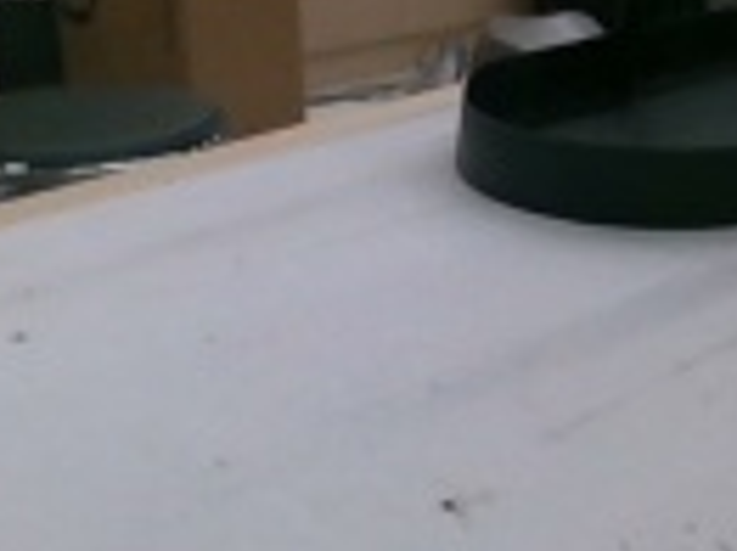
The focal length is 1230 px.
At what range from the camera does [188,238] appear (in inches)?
17.19

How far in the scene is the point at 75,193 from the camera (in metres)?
0.543

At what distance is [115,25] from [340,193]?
213.1cm

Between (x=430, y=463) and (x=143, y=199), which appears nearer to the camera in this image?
(x=430, y=463)

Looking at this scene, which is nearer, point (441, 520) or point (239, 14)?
point (441, 520)

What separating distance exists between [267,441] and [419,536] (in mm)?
56

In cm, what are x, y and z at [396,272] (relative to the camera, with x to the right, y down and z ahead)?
(0.9, -0.1, 40.4)

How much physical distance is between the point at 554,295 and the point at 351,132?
19.6 cm

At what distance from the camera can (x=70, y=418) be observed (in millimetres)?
316

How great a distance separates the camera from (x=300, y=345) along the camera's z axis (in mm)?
355

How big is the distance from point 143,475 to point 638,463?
0.118m

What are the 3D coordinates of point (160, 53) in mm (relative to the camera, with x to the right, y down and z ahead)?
(-412, -435, 2408)

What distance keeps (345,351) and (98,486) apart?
91 millimetres

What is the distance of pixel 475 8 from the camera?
346.2cm

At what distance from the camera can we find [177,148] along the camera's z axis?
1279mm

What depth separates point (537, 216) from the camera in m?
0.454

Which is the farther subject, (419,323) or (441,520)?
(419,323)

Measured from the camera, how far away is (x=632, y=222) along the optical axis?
438 mm

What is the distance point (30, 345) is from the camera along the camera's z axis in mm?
358

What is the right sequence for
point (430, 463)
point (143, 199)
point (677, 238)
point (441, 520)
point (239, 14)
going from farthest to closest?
point (239, 14), point (143, 199), point (677, 238), point (430, 463), point (441, 520)

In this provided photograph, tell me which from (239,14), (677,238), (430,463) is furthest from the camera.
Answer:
(239,14)

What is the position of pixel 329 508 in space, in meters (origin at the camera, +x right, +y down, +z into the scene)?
(-0.009, 0.053, 0.276)

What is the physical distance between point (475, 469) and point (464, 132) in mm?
212
